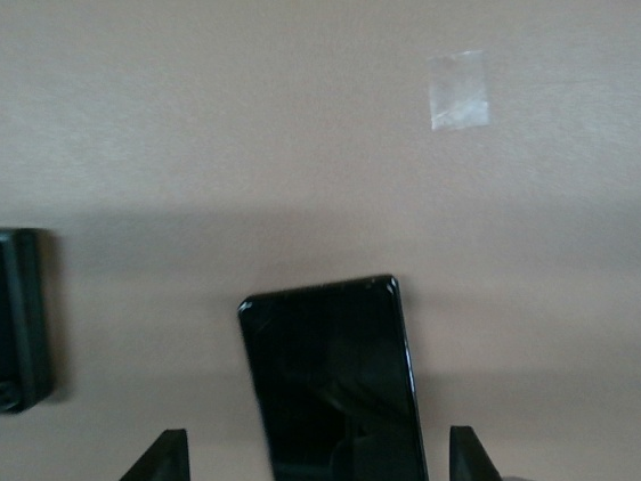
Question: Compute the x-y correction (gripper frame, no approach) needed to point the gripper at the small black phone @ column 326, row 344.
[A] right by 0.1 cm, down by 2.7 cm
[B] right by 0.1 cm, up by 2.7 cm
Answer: B

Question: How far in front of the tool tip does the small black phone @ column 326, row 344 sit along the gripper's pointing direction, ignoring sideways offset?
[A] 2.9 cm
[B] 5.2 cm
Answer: A

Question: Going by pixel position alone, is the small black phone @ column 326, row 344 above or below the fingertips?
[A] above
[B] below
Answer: A

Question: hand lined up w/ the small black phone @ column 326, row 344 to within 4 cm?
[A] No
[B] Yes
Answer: B

